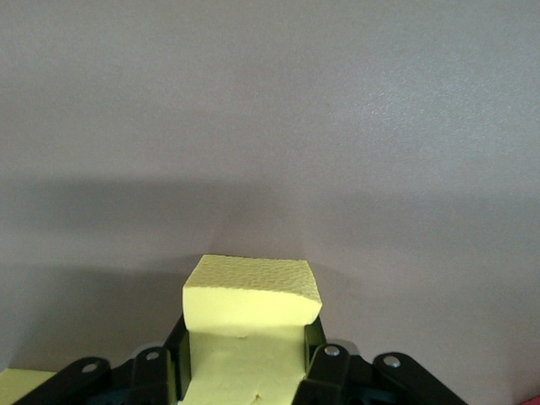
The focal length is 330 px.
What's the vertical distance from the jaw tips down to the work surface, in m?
0.030 m
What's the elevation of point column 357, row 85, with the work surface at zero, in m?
0.000 m
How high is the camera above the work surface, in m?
0.183 m
